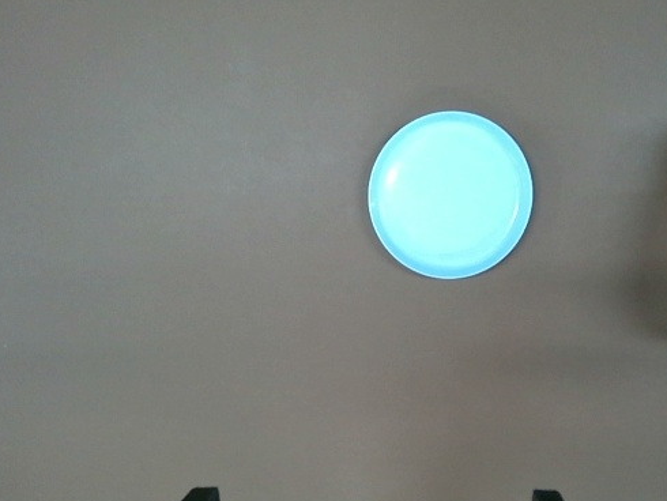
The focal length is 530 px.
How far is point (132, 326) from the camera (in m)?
0.665
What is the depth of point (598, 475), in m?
0.679
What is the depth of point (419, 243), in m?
0.619
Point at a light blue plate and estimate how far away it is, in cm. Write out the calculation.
Position in the image: (451, 192)
Opposite edges: (450, 112), (450, 278)
Apparent size = 278 - 112 = 166 px
Real size ~ 18.4 cm
Depth = focal length * real size / apparent size = 530 * 18.4 / 166 = 58.7 cm
